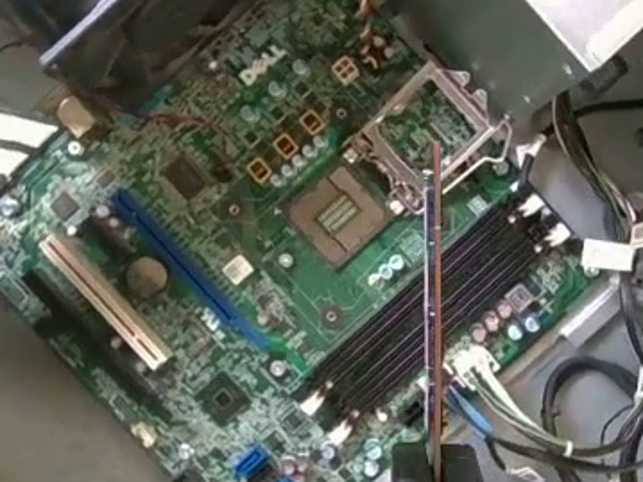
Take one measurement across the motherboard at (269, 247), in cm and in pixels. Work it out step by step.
Physical size ~ 25.0 cm
Edge pixels: (96, 397), (464, 80)
Apparent size = sqrt((464 - 96)**2 + (397 - 80)**2) = 486 px
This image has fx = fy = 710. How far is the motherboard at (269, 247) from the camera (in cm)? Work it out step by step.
Distance from the camera = focal length * physical size / apparent size = 710 * 25.0 / 486 = 36.5 cm
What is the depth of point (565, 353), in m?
0.387
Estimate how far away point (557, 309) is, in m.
0.374
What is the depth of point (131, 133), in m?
0.365
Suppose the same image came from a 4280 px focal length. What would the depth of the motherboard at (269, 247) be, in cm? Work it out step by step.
Distance from the camera = focal length * physical size / apparent size = 4280 * 25.0 / 486 = 220.2 cm
